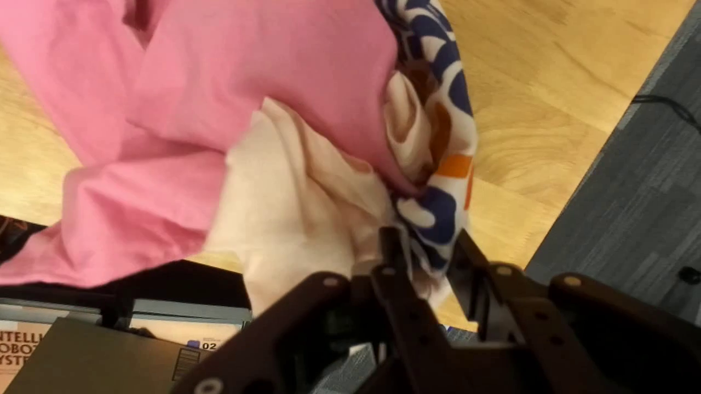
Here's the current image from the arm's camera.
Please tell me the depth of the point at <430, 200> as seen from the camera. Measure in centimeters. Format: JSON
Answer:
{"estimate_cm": 15.3}
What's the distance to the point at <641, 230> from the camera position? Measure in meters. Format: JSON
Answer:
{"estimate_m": 1.548}
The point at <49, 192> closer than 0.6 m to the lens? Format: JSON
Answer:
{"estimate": true}
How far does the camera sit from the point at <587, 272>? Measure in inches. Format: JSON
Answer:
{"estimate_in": 62.5}
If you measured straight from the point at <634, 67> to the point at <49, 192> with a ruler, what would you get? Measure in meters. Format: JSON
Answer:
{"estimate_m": 0.461}
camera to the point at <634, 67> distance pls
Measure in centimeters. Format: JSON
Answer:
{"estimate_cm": 32.8}
